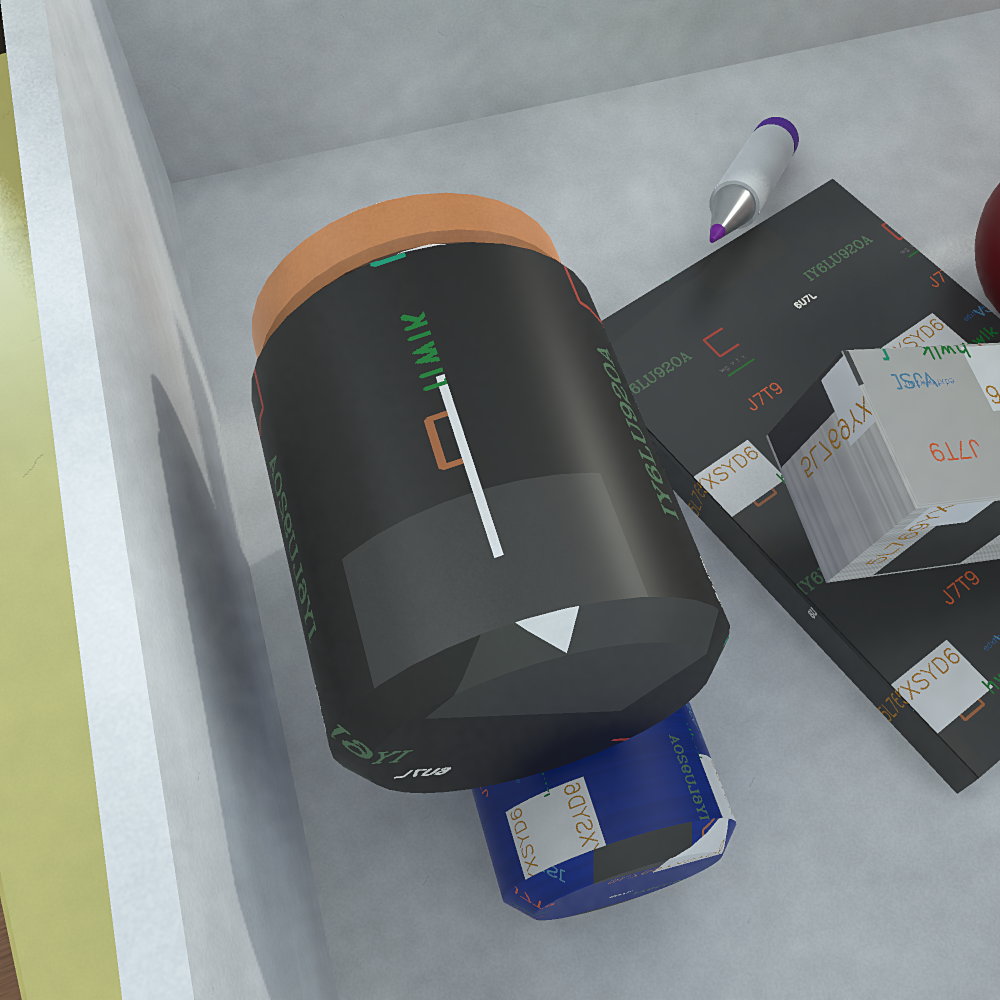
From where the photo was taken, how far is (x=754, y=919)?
305 millimetres

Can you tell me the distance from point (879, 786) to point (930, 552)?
0.074 meters

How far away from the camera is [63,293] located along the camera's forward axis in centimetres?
19.6

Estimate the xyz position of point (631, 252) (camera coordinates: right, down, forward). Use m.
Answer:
(0.048, -0.091, 0.416)

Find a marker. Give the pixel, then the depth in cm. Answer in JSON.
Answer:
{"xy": [752, 176], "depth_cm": 38.6}

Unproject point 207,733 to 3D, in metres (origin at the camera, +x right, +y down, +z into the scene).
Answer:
(-0.052, 0.042, 0.202)

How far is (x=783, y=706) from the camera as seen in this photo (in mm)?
333

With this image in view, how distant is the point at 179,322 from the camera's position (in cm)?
33.5

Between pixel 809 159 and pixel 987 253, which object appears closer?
pixel 987 253

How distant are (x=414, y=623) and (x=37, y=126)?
120 millimetres

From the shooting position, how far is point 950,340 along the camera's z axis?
37.8 cm

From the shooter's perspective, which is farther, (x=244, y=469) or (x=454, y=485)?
(x=244, y=469)

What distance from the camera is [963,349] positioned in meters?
0.291

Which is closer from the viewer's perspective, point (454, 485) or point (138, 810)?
point (138, 810)

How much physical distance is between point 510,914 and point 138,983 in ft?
0.581

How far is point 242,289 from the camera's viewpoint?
0.408m

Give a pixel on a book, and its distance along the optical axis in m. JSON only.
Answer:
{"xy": [717, 456], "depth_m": 0.356}

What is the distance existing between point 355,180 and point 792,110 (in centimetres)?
17.6

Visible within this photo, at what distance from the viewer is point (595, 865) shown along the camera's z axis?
25.7 centimetres
